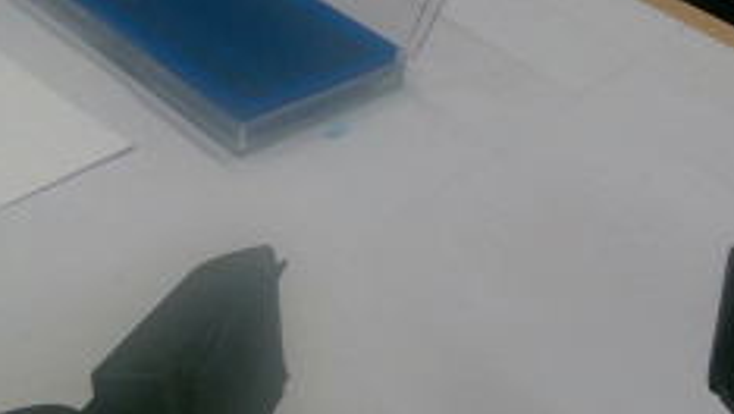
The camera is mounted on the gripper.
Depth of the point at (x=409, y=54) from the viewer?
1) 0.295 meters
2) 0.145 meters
1) 0.295 meters
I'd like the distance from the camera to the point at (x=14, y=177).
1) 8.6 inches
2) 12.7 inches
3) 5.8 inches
1) 8.6 inches
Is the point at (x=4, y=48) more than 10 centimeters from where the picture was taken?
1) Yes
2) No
1) Yes
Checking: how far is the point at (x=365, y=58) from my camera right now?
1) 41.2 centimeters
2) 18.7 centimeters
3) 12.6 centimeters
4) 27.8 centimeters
4) 27.8 centimeters
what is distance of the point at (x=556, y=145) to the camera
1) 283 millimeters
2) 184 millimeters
1) 283 millimeters
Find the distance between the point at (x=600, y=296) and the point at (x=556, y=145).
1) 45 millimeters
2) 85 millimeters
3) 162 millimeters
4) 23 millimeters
2) 85 millimeters
